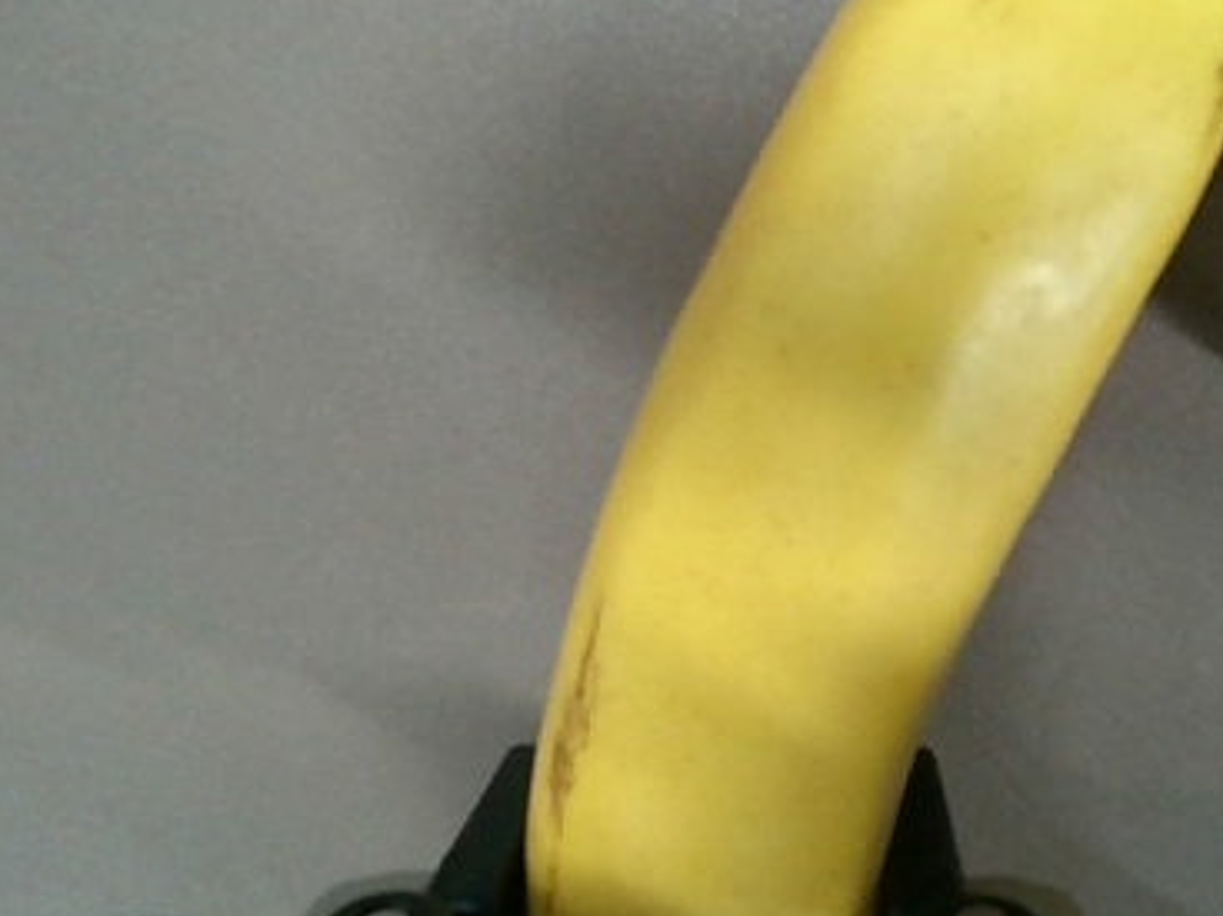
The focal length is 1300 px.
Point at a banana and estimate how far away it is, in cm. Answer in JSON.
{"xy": [968, 198], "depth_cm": 9.9}
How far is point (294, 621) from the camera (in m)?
0.17
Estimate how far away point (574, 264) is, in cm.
15.7
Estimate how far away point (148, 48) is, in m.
0.16
